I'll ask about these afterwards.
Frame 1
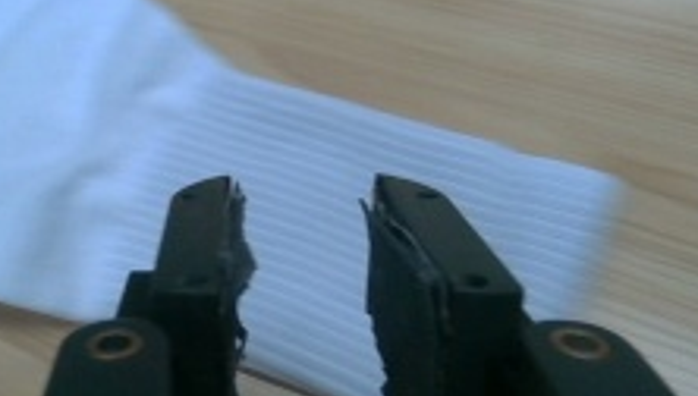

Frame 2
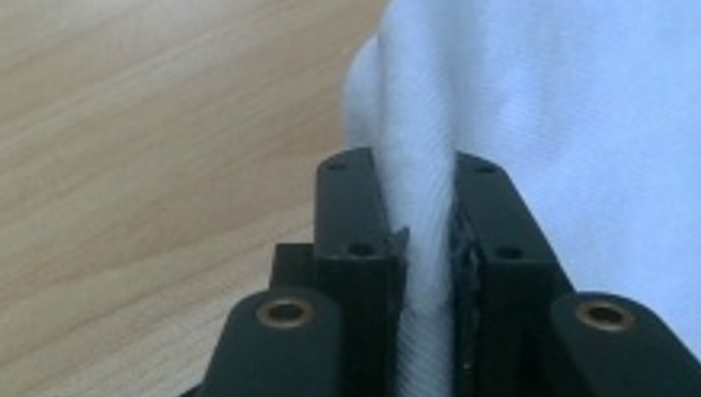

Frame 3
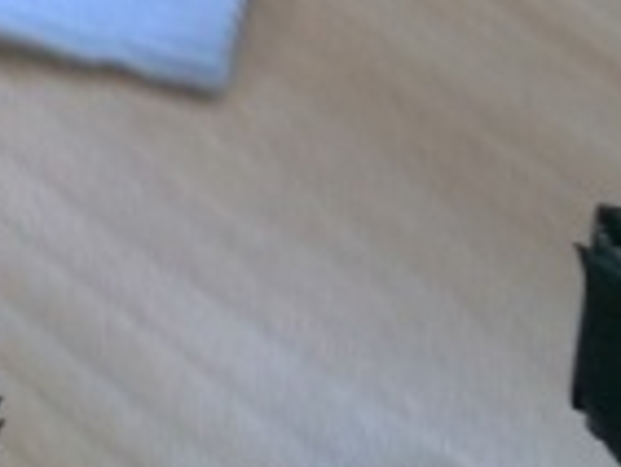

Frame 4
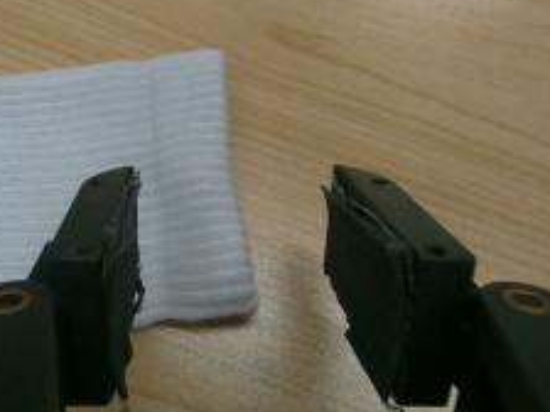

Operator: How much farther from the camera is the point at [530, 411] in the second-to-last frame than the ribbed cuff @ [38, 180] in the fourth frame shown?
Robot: 2.2cm
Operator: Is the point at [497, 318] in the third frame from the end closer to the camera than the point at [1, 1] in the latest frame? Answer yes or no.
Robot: yes
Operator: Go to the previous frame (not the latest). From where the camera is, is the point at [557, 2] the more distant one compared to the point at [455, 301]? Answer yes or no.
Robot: yes
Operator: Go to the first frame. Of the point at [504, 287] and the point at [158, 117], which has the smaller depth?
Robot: the point at [504, 287]
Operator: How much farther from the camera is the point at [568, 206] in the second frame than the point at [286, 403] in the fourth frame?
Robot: 2.5cm
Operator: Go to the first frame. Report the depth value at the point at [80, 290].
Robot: 16.2cm
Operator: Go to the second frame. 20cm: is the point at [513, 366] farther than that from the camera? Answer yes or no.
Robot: no
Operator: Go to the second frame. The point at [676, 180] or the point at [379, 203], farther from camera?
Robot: the point at [676, 180]
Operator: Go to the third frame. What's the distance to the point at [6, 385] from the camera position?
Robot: 15.6cm
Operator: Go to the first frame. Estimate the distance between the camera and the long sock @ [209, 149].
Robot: 17.9cm
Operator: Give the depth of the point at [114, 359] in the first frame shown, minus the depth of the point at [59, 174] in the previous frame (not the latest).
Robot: -10.7cm
